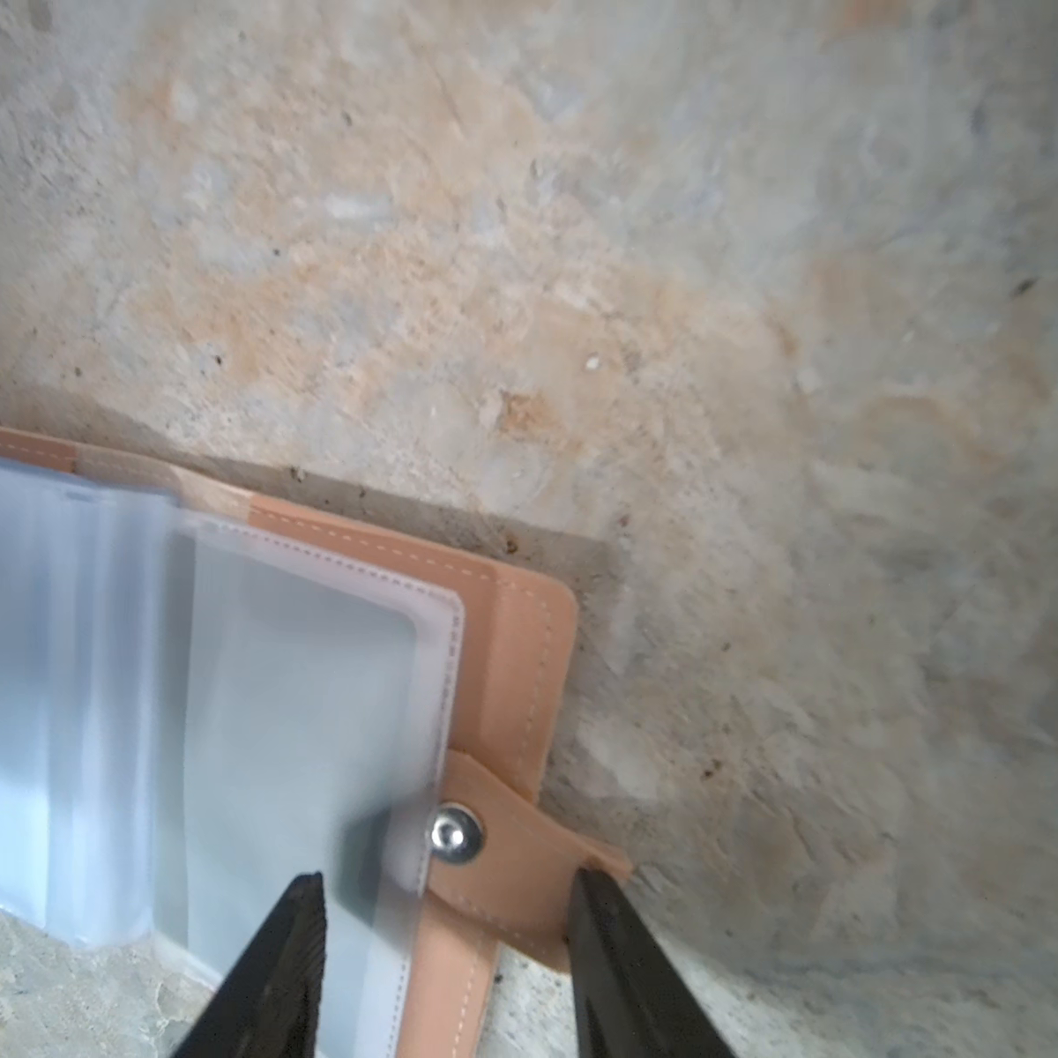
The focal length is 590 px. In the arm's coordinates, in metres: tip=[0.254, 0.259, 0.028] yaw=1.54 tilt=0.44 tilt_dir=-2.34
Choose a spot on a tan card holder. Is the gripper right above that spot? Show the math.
Tan card holder: pixel (502, 897)
Going straight down, the gripper lands at: (467, 871)
Error right in the image ≈ 0.006 m
Error up in the image ≈ -0.003 m
Image right, in the arm's axes = (cos(yaw), sin(yaw)) = (cos(1.54), sin(1.54)) = (0.031, 1.000)
Image up, in the arm's axes = (-sin(yaw), cos(yaw)) = (-1.000, 0.031)
Move = error right * image right + error up * image up = 0.006 * (0.031, 1.000) + (-0.003) * (-1.000, 0.031) = (0.003, 0.006) m
Goal = tip + move = (0.254, 0.259) + (0.003, 0.006) = (0.257, 0.265) m
Length of the move = sqrt(0.003^2 + 0.006^2) = 0.007 m
Lined up (within 0.02 m)? 0.007 < 0.02, so yes
